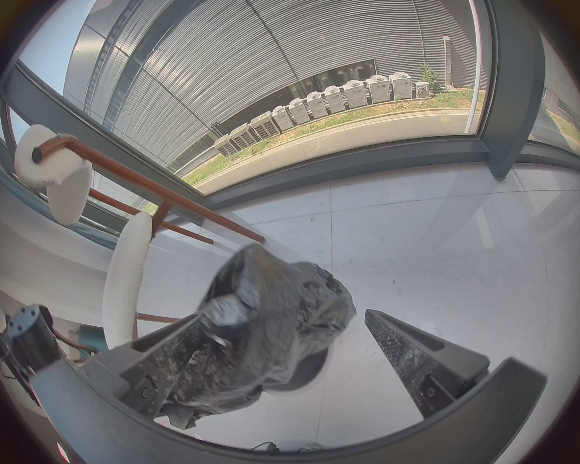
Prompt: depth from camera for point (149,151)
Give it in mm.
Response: Roughly 595 millimeters.

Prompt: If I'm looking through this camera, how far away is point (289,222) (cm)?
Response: Roughly 63.1 centimeters.

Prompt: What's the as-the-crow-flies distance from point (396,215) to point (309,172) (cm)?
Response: Roughly 35.5 centimeters.

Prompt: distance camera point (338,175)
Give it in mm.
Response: Roughly 585 millimeters.

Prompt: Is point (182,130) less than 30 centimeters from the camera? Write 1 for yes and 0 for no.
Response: 0

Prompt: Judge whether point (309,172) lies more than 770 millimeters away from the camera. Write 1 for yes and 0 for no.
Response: 0

